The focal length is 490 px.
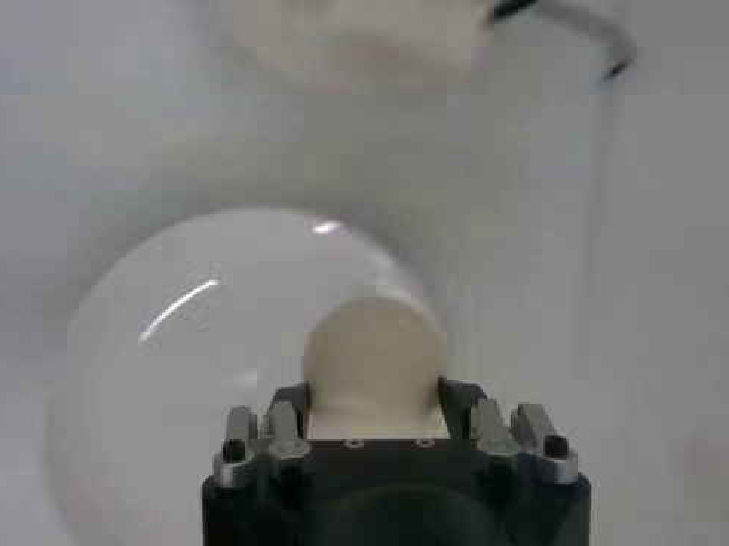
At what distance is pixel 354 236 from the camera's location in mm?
386

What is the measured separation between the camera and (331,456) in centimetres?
15.5

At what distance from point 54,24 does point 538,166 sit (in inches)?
16.03

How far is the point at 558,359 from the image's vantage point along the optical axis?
0.47m

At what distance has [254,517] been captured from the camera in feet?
0.44

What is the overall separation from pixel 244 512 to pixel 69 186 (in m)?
0.30

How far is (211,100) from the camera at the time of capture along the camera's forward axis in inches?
14.59

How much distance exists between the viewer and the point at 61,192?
0.34m

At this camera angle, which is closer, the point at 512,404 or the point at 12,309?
the point at 12,309

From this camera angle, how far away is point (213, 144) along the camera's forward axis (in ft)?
1.22

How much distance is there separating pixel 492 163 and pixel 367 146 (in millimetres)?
120

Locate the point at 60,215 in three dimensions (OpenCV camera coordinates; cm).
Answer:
(-21.4, -4.0, 33.7)

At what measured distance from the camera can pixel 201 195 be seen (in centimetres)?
36.8

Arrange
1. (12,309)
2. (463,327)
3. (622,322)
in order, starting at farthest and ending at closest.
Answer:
(622,322) → (463,327) → (12,309)

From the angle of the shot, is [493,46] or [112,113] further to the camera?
[493,46]

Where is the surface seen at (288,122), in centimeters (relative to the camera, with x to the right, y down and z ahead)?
(-6.0, -11.9, 38.9)

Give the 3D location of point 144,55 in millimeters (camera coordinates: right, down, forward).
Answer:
(-161, -159, 356)

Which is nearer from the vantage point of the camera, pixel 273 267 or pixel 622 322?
pixel 273 267

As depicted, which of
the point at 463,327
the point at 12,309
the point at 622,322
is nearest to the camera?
the point at 12,309

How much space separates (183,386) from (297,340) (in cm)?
9.1

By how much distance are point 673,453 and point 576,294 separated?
21.3cm

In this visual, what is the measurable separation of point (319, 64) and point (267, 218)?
0.14 m

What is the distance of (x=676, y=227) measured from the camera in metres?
0.52
